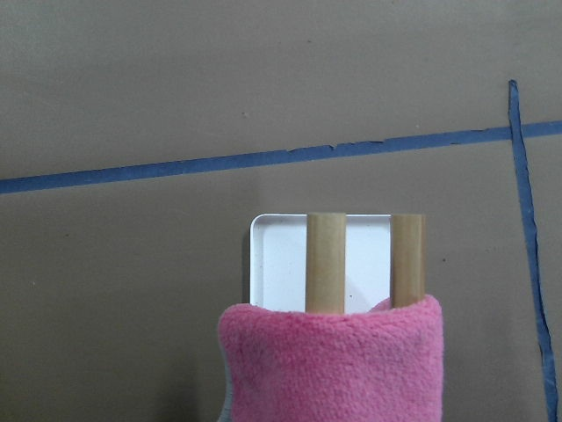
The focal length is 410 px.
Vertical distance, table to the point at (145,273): 0.0 cm
